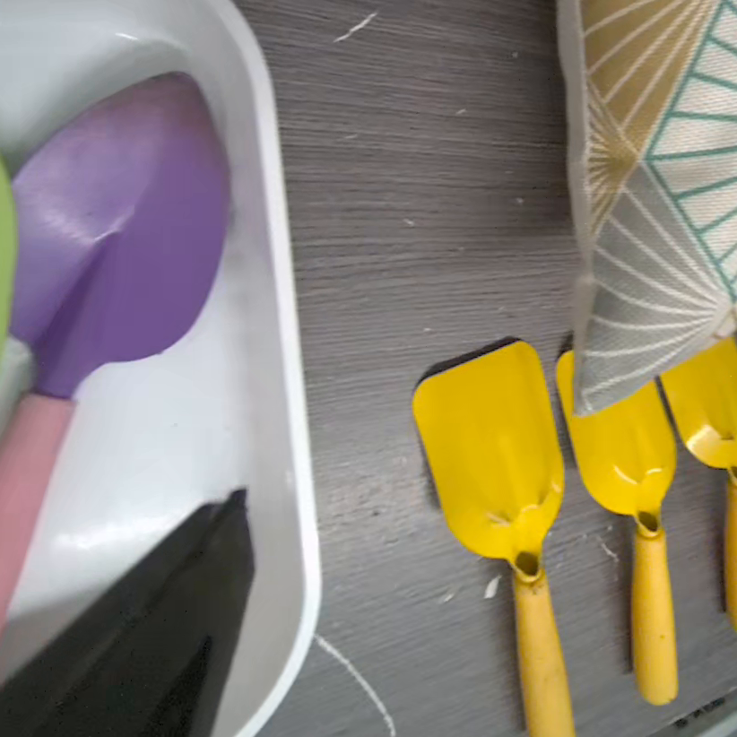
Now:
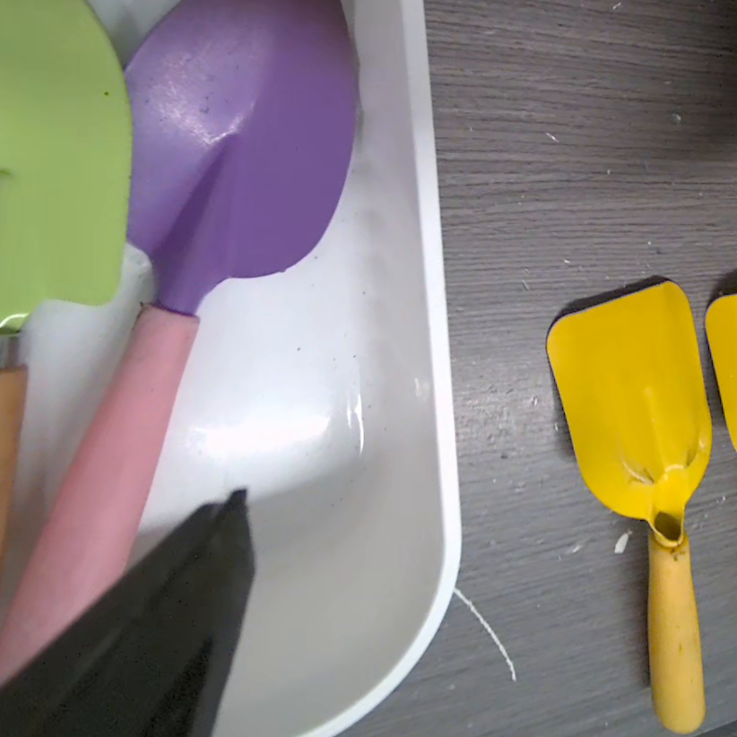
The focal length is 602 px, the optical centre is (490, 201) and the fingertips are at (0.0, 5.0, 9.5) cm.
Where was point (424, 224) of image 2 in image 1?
[281, 304]
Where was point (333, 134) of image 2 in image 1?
[207, 230]
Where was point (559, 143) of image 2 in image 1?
[416, 226]
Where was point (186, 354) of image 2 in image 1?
[62, 435]
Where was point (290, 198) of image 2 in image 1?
[166, 287]
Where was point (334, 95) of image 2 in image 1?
[208, 196]
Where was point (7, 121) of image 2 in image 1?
out of view
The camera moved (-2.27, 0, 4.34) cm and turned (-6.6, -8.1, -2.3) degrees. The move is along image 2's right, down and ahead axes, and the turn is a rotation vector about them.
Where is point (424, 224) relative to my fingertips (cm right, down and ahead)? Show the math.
Match in image 1: (281, 304)
Lens distortion: small
Without the rotation = (281, 304) rotated by (6.6, 8.1, 2.3) degrees = (372, 225)
Disparity in x = 372 - 424 = -52 px
Pixels from centre = 372 - 490 = -118 px
Depth = (focal length × move right - pixels from centre × move ahead) / disparity = (602 × (-2.27) - (-118) × 4.34) / (-52) = (-1366.54 - (-512.12)) / (-52) = -854.42 / (-52) = 16.4 cm
Right of the camera = (x - centre x) × depth / focal length = (424 - 490) × 16.4 / 602 = -1.8 cm
Down from the camera = (y - centre y) × depth / focal length = (224 - 201) × 16.4 / 602 = 0.6 cm
From the fingertips = (right, down, depth) - fingertips = (-1.8, 0.6, 16.4) - (0.0, 5.0, 9.5) = (-1.8, -4.4, 6.9) cm
Between the fingers? no
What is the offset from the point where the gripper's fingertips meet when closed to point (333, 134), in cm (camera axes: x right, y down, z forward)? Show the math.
Match in image 1: (207, 230)
Lens distortion: small
Without the rotation = (207, 230) rotated by (6.6, 8.1, 2.3) degrees = (305, 152)
Disparity in x = 305 - 333 = -28 px
Pixels from centre = 305 - 490 = -185 px
Depth = (focal length × move right - pixels from centre × move ahead) / disparity = (602 × (-2.27) - (-185) × 4.34) / (-28) = (-1366.54 - (-802.9)) / (-28) = -563.64 / (-28) = 20.1 cm
Right of the camera ≈ -5.3 cm
Down from the camera ≈ -2.1 cm
From the fingertips = (right, down, depth) - fingertips = (-5.3, -2.1, 20.1) - (0.0, 5.0, 9.5) = (-5.3, -7.1, 10.6) cm
Between the fingers? no
